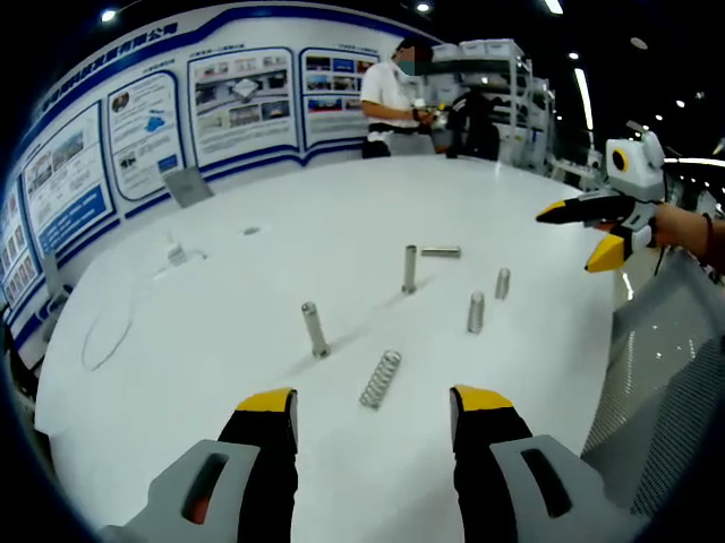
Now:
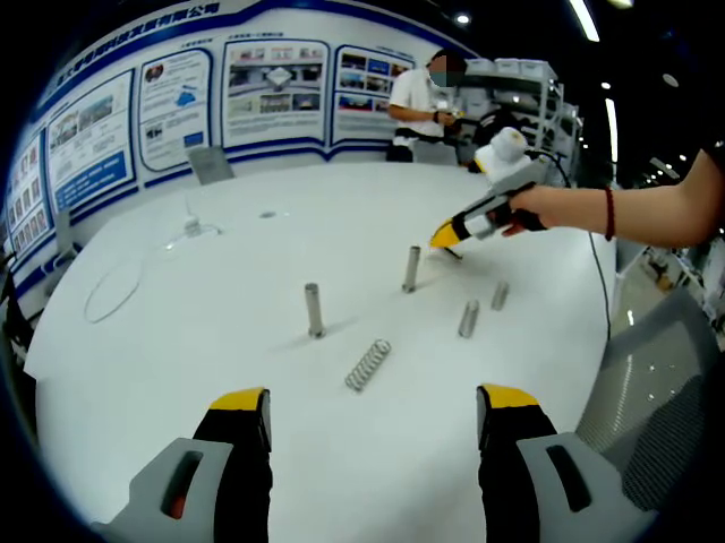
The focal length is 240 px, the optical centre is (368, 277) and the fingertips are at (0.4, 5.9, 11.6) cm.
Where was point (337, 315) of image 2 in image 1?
[339, 330]
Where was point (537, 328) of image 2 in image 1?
[544, 312]
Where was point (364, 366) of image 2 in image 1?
[377, 382]
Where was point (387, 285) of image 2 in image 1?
[387, 290]
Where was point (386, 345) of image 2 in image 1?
[396, 355]
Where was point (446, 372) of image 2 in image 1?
[461, 373]
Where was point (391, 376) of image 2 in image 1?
[406, 386]
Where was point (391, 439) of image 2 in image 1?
[416, 452]
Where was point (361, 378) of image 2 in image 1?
[376, 394]
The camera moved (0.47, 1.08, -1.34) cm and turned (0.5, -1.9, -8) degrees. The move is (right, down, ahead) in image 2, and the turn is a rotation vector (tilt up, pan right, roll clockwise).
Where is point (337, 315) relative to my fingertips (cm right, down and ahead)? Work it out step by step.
Same point in image 1: (339, 330)
Lens distortion: too large to triangulate
Depth by eye: about 25.1 cm
Right of the camera: about -3.4 cm
Down from the camera: about 4.0 cm
Offset = (right, down, depth) - fingertips = (-3.4, 4.0, 25.1) - (0.4, 5.9, 11.6) = (-3.8, -1.9, 13.5) cm
Between the fingers? no
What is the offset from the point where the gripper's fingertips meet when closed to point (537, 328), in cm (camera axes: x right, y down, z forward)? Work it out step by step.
Same point in image 1: (544, 312)
Lens distortion: too large to triangulate
Depth by eye: about 24.1 cm
Right of the camera: about 21.0 cm
Down from the camera: about 6.4 cm
Offset = (right, down, depth) - fingertips = (21.0, 6.4, 24.1) - (0.4, 5.9, 11.6) = (20.6, 0.5, 12.5) cm
Between the fingers? no
